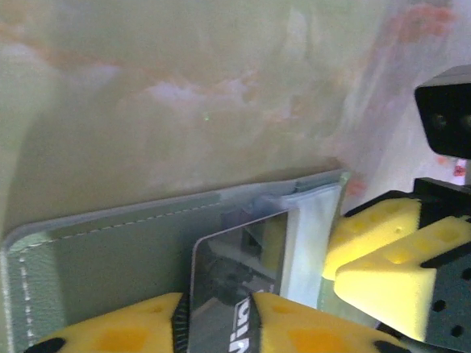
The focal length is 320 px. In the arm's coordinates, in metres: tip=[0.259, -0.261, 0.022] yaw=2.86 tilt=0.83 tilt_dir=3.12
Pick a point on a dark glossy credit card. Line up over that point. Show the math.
Dark glossy credit card: pixel (238, 263)
Where the gripper would land: (197, 276)
Error right in the image ≈ 0.020 m
Error up in the image ≈ -0.004 m
Image right, in the arm's axes = (cos(yaw), sin(yaw)) = (cos(2.86), sin(2.86)) = (-0.961, 0.278)
Image up, in the arm's axes = (-sin(yaw), cos(yaw)) = (-0.278, -0.961)
Move = error right · image right + error up · image up = 0.020 · (-0.961, 0.278) + (-0.004) · (-0.278, -0.961) = (-0.018, 0.009) m
New position = tip + move = (0.259, -0.261) + (-0.018, 0.009) = (0.241, -0.252) m
Distance to move = √((-0.018)² + 0.009²) = 0.02012 m
Lined up before moving (within 0.02 m)? 0.02012 ≥ 0.02, so no
